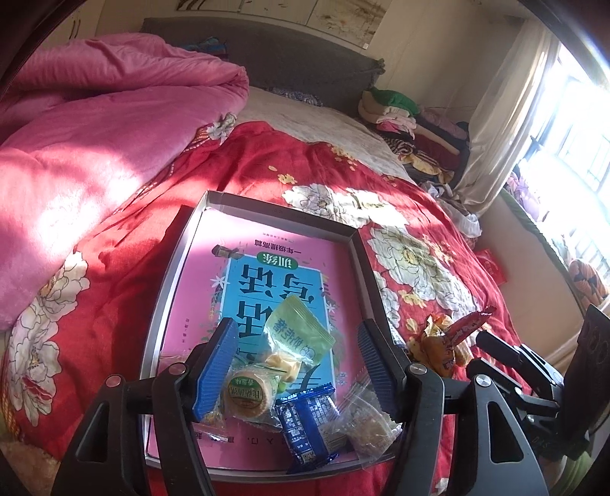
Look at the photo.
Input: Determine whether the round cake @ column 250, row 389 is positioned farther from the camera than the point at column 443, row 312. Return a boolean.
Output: false
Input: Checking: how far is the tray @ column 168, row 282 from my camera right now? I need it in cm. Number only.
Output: 18.8
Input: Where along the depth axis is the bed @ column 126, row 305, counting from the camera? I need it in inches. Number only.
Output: 7.1
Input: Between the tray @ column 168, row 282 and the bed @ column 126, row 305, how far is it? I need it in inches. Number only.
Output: 2.2
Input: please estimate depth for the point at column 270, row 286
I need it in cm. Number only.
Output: 25.5
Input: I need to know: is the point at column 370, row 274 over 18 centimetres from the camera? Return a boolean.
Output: true
